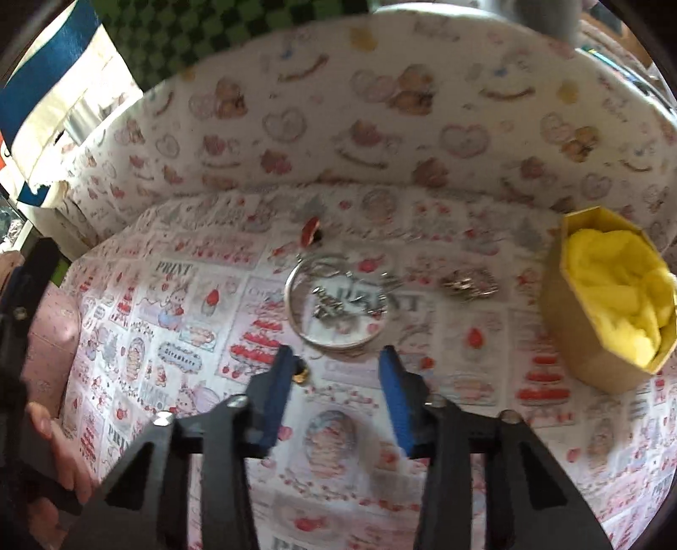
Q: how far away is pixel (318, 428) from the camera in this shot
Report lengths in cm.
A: 12 cm.
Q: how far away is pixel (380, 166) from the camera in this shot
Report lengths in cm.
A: 19 cm.
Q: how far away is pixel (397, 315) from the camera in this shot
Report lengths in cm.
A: 15 cm.
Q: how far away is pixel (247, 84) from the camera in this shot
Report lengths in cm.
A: 13 cm.
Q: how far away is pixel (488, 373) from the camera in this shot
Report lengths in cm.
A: 12 cm.
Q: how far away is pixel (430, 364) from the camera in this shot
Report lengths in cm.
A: 13 cm.
